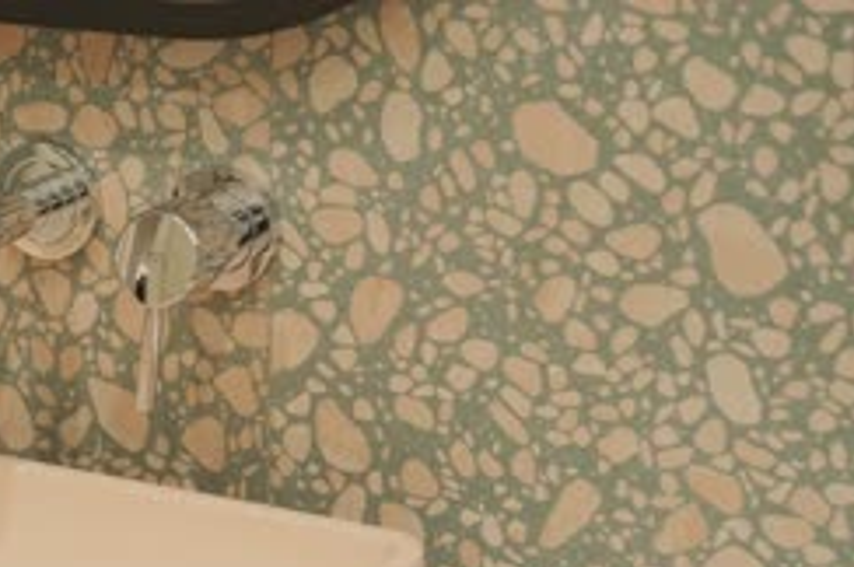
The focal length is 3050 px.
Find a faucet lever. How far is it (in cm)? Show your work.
Position in the image: (194, 257)
Endpoints: (138, 407), (243, 180)
Size in pixels = sqrt((243 - 138)^2 + (407 - 180)^2) = 250 px
Actual size: about 11.1 cm
Depth = focal length * actual size / size in pixels = 3050 * 11.1 / 250 = 135.4 cm
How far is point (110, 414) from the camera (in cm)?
148.1
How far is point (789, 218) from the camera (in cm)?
130.2
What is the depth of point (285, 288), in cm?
141.6
